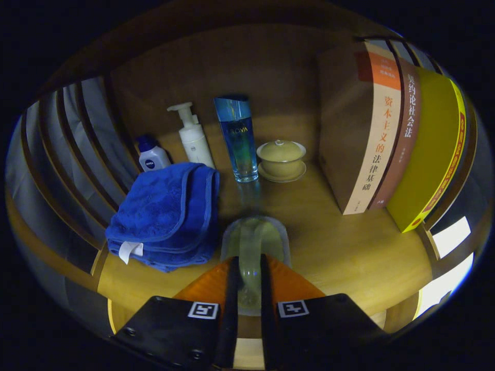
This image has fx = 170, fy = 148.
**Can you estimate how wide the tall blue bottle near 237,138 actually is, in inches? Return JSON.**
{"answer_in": 1.8}

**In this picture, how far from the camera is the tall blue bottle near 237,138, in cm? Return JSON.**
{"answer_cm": 25.2}

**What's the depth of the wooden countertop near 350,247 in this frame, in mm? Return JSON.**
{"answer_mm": 185}

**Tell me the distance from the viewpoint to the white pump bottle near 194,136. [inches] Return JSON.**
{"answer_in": 11.1}

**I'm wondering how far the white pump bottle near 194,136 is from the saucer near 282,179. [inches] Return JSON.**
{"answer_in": 7.2}

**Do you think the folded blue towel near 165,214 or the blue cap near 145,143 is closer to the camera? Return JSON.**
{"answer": "folded blue towel"}

